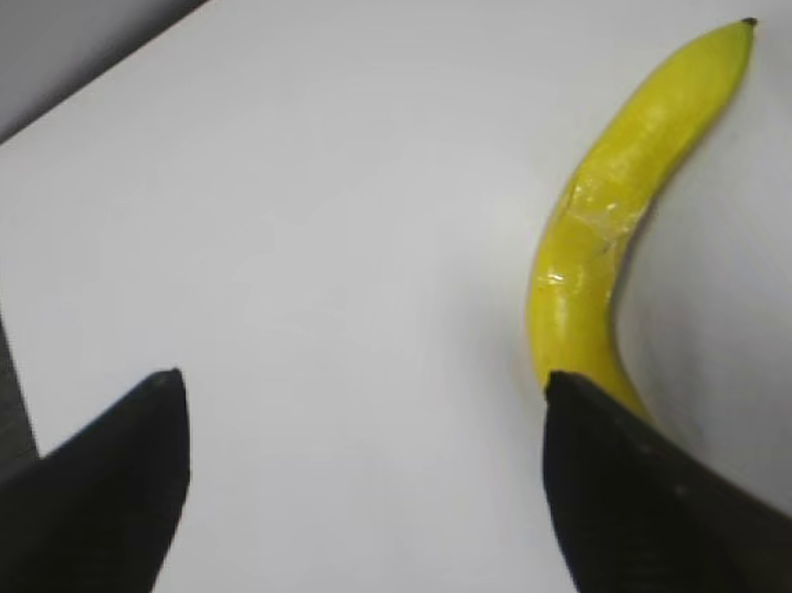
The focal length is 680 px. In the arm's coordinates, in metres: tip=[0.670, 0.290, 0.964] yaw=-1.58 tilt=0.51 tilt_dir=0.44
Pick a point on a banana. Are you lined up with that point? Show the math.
Banana: at (619, 212)
Where the gripper would land: (459, 356)
Gap right in the picture ≈ 0.062 m
Gap up in the picture ≈ 0.057 m
Picture right, in the arm's axes = (cos(yaw), sin(yaw)) = (cos(-1.58), sin(-1.58)) = (-0.009, -1.000)
Picture up, in the arm's axes = (-sin(yaw), cos(yaw)) = (1.000, -0.009)
Move = gap right × picture right + gap up × picture up = 0.062 × (-0.009, -1.000) + 0.057 × (1.000, -0.009) = (0.056, -0.063) m
Goal = tip + move = (0.670, 0.290) + (0.056, -0.063) = (0.726, 0.227) m
Distance to move = √(0.056² + (-0.063)²) = 0.084 m
Lined up (within 0.02 m)? 0.084 ≥ 0.02, so no
